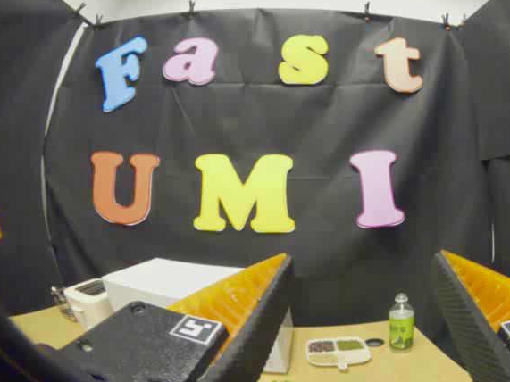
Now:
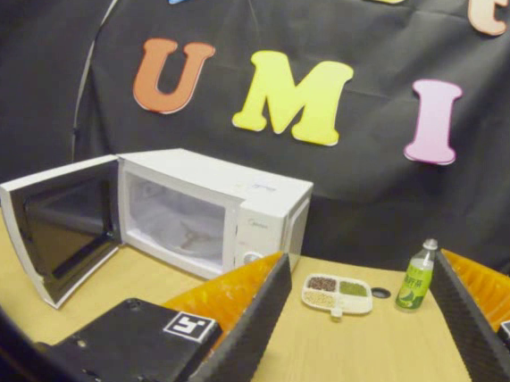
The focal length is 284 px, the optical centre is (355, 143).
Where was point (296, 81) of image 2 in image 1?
[243, 179]
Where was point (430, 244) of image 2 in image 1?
[401, 297]
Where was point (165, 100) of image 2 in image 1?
[127, 212]
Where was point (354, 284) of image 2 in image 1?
[348, 340]
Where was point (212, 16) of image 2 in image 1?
[147, 123]
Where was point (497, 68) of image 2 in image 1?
[423, 122]
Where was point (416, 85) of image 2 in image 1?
[353, 159]
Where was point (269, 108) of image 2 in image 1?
[224, 208]
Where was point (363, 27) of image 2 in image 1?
[291, 114]
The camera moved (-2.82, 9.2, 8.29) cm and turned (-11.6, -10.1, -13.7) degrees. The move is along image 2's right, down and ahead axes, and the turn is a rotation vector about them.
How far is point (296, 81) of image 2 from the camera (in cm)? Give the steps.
Match in image 1: (243, 179)
Lens distortion: too large to triangulate
Depth ≈ 86.3 cm
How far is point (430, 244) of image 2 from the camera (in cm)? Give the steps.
Match in image 1: (401, 297)
Lens distortion: too large to triangulate
Depth ≈ 55.1 cm
